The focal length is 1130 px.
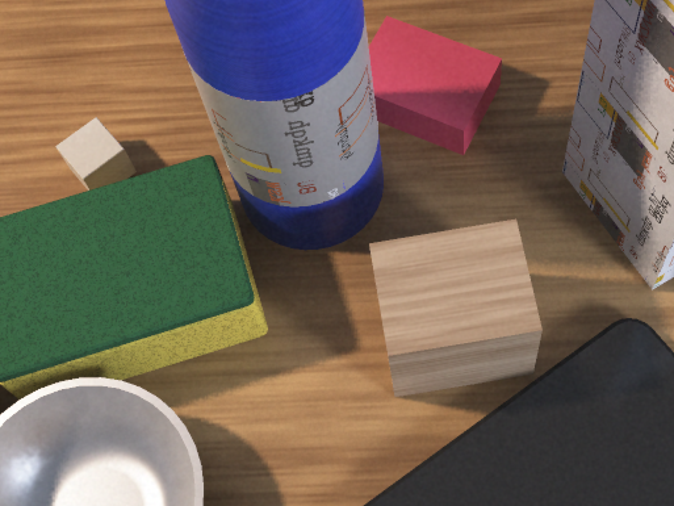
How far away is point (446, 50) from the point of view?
1.522 ft

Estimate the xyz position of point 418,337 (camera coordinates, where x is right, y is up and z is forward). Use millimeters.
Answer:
(28, -29, 385)

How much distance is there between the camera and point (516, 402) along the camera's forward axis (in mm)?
414

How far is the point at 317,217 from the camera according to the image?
429 mm

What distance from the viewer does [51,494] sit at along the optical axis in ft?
1.382

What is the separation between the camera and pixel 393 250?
399 millimetres

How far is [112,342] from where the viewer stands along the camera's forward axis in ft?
1.330

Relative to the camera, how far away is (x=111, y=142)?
0.461 m

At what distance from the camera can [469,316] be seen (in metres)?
0.386

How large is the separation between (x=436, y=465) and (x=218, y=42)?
0.174m

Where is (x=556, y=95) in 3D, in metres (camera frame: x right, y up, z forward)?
(0.093, 0.067, 0.474)

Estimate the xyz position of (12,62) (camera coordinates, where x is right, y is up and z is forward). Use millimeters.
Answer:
(-146, 86, 507)

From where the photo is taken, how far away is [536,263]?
1.458ft
